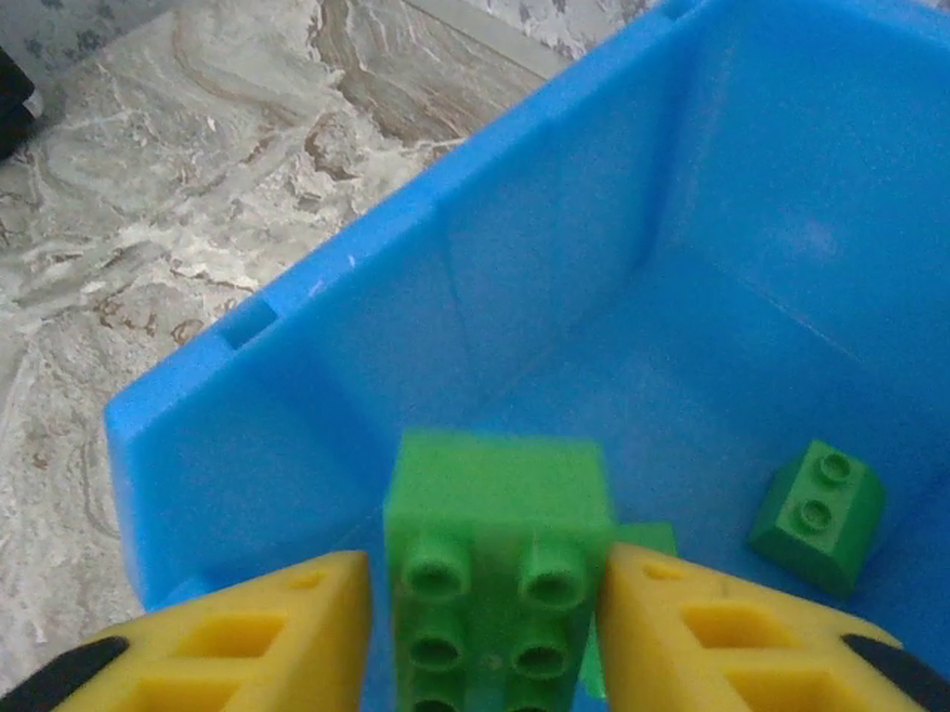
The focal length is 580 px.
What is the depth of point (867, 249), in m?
0.179
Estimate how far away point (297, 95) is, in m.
0.327
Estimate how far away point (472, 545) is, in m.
0.080
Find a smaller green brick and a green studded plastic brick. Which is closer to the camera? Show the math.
Smaller green brick: pixel (817, 512), depth: about 16.6 cm
Green studded plastic brick: pixel (498, 564), depth: about 8.2 cm
Compare the depths: 8.2 < 16.6
Closer to the camera: green studded plastic brick
